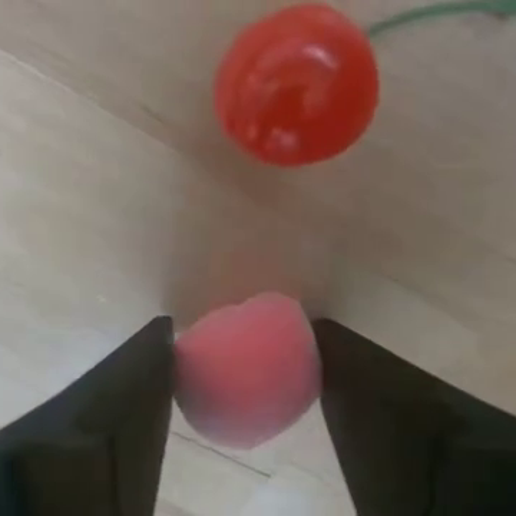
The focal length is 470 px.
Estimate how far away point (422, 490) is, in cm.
6.6
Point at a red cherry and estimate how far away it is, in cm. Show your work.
Position in the image: (297, 79)
Edge pixels: (215, 108), (376, 65)
Size in the image = √((376 − 215)² + (108 − 65)²) = 167 px
Physical size ≈ 2.6 cm
Depth = focal length × physical size / size in the image = 470 × 2.6 / 167 = 7.3 cm
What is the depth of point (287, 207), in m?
0.098
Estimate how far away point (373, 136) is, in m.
0.091
